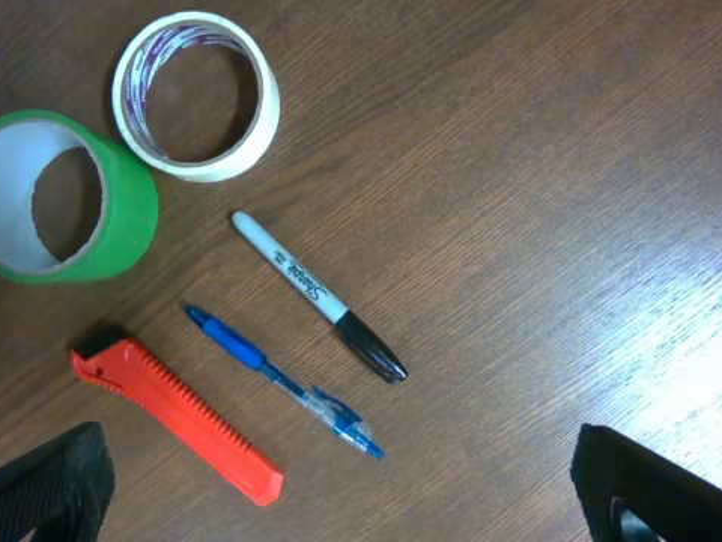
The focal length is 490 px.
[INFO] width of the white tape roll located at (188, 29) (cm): 9.4
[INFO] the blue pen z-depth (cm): 28.6
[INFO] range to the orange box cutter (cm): 28.3
